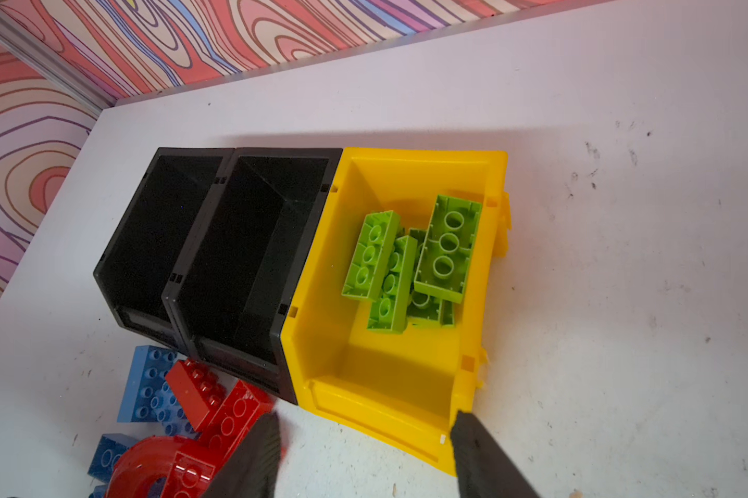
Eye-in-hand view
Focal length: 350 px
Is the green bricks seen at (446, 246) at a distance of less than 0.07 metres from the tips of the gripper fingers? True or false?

False.

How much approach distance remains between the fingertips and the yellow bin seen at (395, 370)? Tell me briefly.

0.136 metres more.

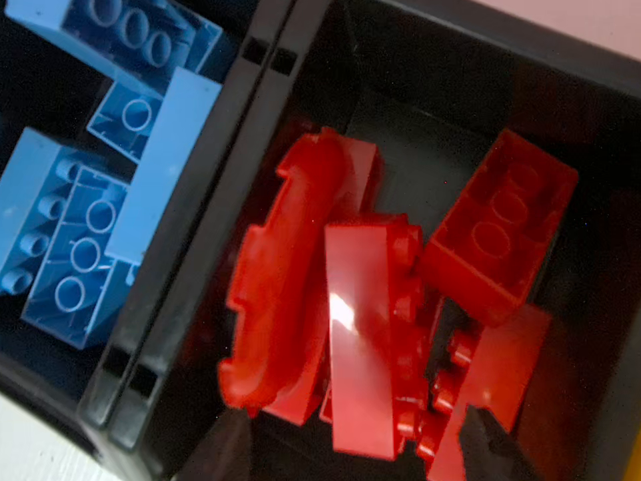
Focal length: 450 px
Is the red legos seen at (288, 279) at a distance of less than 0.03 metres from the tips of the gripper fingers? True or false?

False.

